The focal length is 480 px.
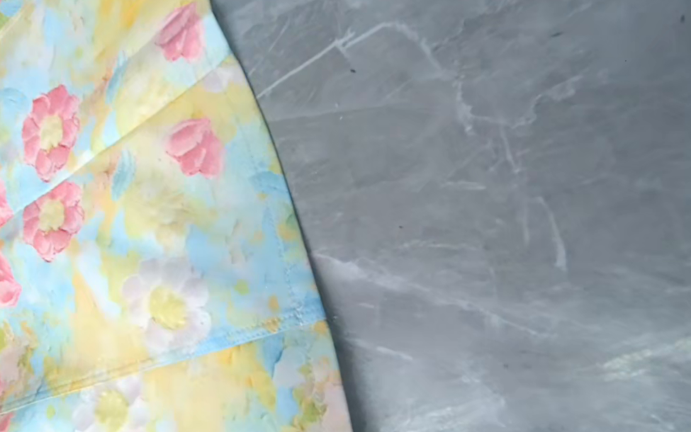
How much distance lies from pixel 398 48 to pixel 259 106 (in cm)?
6.9

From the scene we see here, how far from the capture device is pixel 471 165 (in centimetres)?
22.0

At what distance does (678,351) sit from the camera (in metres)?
0.202

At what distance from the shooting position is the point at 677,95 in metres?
0.207

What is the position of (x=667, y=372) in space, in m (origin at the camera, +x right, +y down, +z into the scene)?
(0.107, 0.052, 0.202)

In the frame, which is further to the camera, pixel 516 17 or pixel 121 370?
pixel 121 370

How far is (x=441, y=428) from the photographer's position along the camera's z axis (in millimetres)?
218

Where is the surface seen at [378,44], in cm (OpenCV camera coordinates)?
(1.1, -7.2, 23.0)

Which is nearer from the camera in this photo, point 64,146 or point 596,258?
point 596,258

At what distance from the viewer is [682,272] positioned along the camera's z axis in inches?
8.01

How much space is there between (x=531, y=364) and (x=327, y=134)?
0.123 meters

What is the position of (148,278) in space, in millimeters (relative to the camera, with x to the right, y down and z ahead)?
(-111, 33, 251)

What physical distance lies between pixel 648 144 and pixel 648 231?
0.095ft

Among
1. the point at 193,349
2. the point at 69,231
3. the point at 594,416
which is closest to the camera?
the point at 594,416

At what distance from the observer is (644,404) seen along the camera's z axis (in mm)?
203

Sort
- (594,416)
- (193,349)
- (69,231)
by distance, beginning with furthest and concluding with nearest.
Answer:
(69,231) → (193,349) → (594,416)

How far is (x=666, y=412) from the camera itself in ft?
0.663

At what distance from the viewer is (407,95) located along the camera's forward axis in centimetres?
22.7

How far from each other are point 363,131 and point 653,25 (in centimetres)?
10.4

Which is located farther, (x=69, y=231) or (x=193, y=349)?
(x=69, y=231)

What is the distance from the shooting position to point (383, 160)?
0.227 m

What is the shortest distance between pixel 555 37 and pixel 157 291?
209 millimetres
